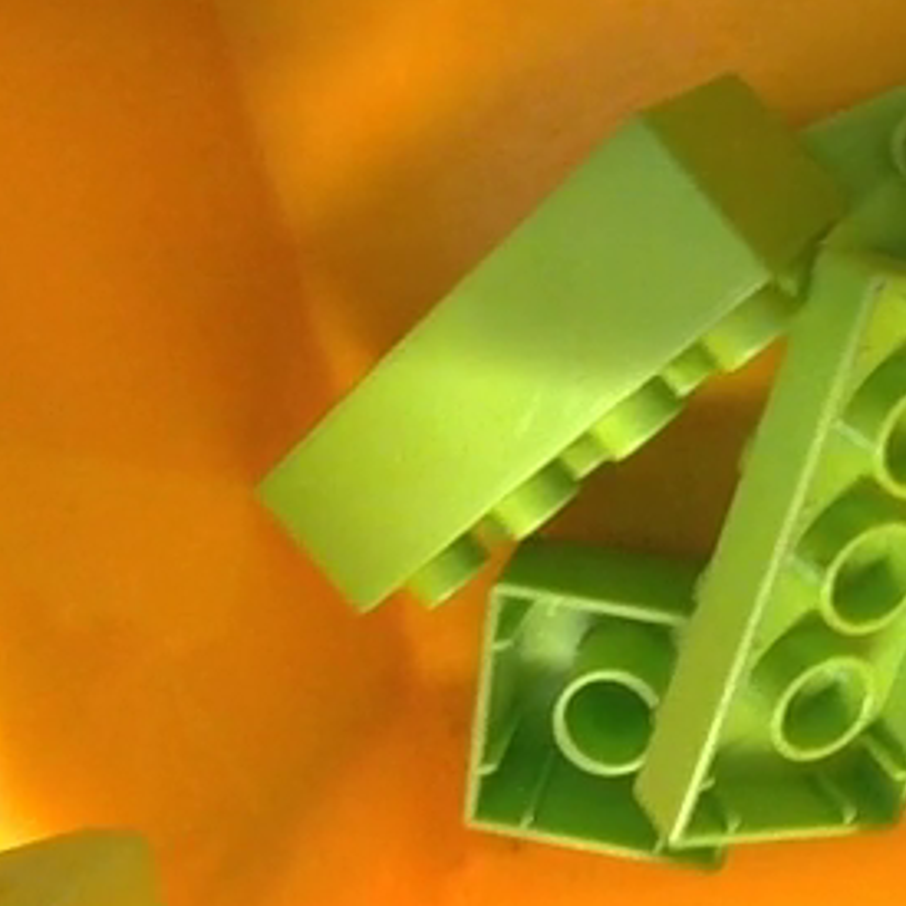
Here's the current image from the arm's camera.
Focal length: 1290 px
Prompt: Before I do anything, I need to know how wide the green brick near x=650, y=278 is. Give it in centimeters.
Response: The green brick near x=650, y=278: about 2.3 cm.

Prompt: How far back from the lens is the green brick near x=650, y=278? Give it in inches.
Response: 4.7 in, roughly.

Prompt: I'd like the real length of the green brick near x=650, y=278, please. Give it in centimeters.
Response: About 6.8 cm, I think.

